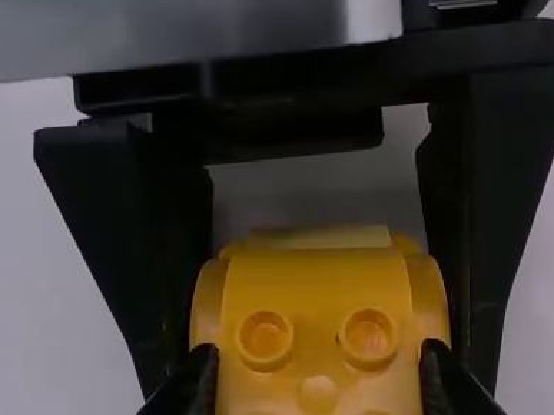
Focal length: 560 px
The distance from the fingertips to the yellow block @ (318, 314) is 1.1 cm.
